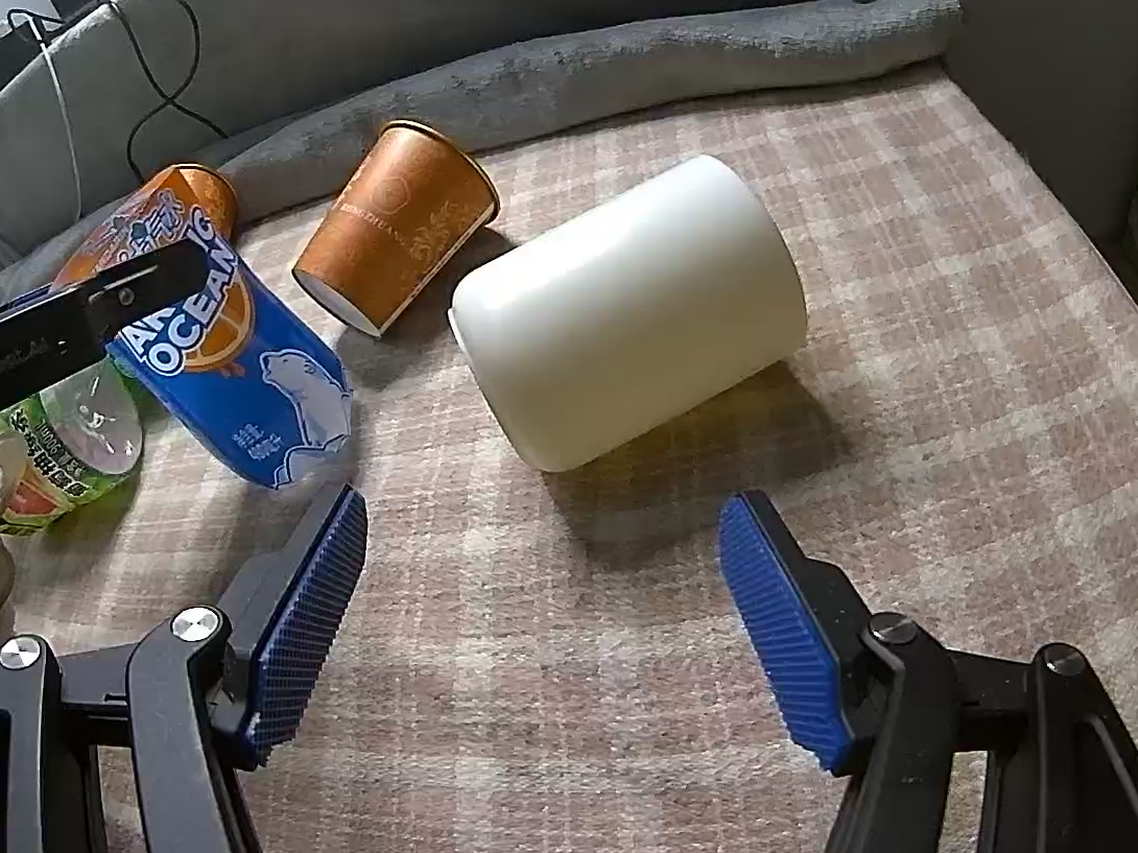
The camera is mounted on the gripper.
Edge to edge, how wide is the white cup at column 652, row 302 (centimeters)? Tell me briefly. Roughly 7 cm.
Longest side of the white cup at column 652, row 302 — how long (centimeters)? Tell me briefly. close to 9 cm
